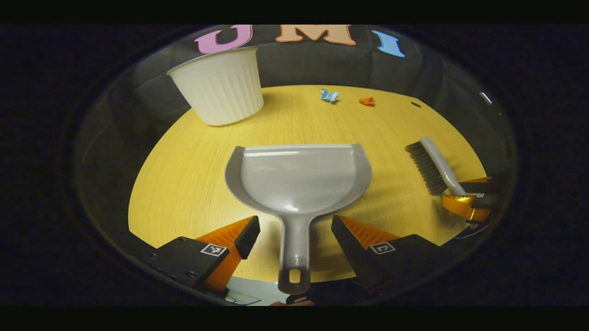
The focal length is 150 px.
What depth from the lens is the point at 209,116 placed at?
24.1cm

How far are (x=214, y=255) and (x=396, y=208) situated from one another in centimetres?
18.9

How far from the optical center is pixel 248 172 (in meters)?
0.184

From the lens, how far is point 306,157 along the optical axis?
0.192 metres

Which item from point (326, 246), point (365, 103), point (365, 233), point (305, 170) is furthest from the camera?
point (365, 103)

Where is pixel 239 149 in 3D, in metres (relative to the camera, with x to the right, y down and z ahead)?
(-0.075, -0.029, 0.193)

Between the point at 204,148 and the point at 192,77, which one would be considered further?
the point at 204,148

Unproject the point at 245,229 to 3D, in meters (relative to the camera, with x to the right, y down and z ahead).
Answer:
(-0.039, 0.055, 0.103)

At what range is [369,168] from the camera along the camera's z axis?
0.159m

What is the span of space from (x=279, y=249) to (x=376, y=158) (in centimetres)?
19.0

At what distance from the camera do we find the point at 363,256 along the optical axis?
0.216ft

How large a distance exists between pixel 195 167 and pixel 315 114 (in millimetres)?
245

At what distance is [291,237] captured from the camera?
12.2 centimetres

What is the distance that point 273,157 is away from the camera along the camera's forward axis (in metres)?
0.194

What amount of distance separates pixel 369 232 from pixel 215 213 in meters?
0.163

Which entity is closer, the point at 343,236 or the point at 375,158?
the point at 343,236

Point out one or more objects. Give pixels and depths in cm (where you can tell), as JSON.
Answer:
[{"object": "blue scrap", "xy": [329, 94], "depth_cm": 31.4}, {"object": "broom", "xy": [432, 166]}, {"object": "grey dustpan", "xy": [298, 179], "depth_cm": 17.7}, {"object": "yellow wooden table", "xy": [183, 183], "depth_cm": 18.0}, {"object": "white ribbed bin", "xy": [221, 88], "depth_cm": 19.3}]

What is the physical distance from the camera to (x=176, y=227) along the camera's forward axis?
135 millimetres
